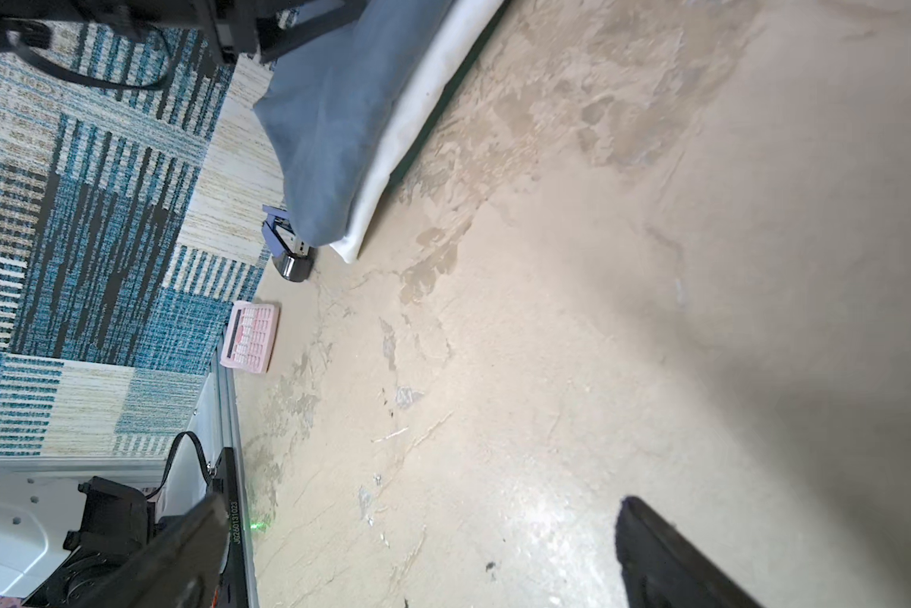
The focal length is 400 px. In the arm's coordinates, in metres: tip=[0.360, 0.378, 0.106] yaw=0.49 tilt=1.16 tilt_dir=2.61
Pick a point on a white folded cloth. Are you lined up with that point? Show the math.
White folded cloth: at (432, 74)
Going straight down, the gripper lands at: (601, 500)
Gap right in the image ≈ -0.043 m
Gap up in the image ≈ 0.215 m
Image right, in the arm's axes = (cos(yaw), sin(yaw)) = (cos(0.49), sin(0.49)) = (0.882, 0.471)
Image up, in the arm's axes = (-sin(yaw), cos(yaw)) = (-0.471, 0.882)
Move = gap right × image right + gap up × image up = -0.043 × (0.882, 0.471) + 0.215 × (-0.471, 0.882) = (-0.139, 0.169) m
Target = tip + move = (0.360, 0.378) + (-0.139, 0.169) = (0.221, 0.547) m
Length of the move = √((-0.139)² + 0.169²) = 0.219 m
Lined up (within 0.02 m)? 0.219 ≥ 0.02, so no
